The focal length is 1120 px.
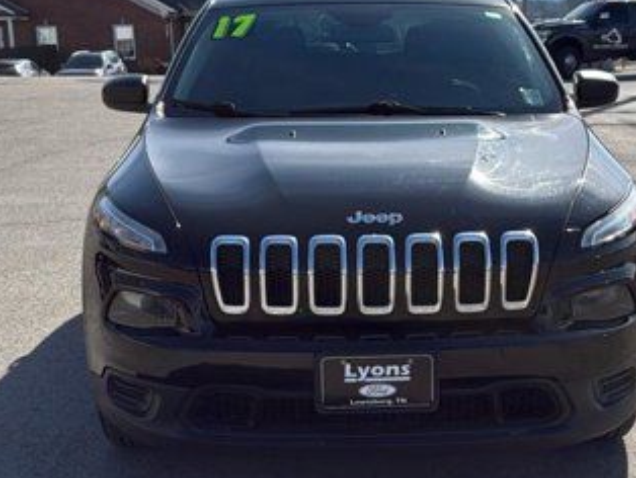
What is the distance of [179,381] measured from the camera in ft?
10.9

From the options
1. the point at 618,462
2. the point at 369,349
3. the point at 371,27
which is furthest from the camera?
the point at 371,27

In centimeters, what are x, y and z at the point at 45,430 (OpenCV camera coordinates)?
(-106, 75, 440)

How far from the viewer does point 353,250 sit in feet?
10.6

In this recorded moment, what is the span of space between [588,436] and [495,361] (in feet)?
1.45

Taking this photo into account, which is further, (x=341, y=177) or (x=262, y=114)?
(x=262, y=114)

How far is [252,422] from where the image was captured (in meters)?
3.31

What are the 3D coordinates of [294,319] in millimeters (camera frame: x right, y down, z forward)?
(-66, 232, 3238)

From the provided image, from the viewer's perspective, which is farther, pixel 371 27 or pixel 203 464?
pixel 371 27

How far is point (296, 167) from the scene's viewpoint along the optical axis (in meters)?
3.66

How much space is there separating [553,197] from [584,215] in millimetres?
111

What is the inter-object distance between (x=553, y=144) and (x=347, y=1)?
161cm

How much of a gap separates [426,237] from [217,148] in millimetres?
1053

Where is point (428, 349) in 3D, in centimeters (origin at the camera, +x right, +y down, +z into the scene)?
(32, 32, 319)

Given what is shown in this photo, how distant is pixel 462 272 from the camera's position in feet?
10.6

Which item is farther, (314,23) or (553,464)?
(314,23)

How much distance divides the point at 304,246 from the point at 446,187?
1.70 feet

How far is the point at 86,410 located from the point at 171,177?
4.43 ft

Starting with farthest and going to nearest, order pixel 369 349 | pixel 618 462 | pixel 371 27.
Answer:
1. pixel 371 27
2. pixel 618 462
3. pixel 369 349

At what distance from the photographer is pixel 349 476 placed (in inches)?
154

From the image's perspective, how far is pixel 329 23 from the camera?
16.6 ft

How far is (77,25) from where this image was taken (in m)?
56.3

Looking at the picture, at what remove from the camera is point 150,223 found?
346 cm
